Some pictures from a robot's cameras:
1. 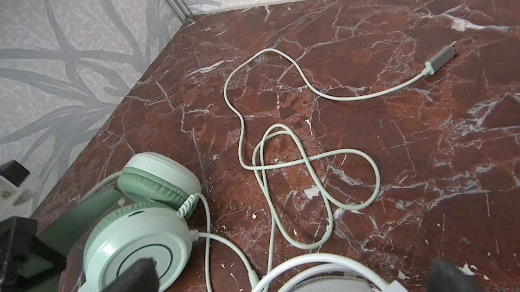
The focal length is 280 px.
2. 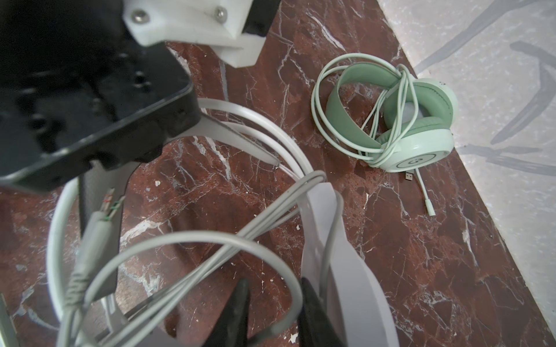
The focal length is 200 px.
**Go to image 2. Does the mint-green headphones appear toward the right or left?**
Right.

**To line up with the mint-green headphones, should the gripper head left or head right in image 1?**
Left.

